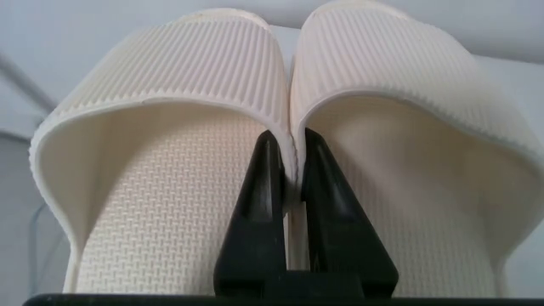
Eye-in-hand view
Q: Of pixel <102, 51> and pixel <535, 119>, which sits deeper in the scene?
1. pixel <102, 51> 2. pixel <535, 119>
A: 1
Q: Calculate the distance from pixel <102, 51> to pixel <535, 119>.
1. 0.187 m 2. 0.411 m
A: 2
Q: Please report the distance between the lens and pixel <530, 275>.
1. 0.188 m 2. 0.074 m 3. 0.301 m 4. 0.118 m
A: 1
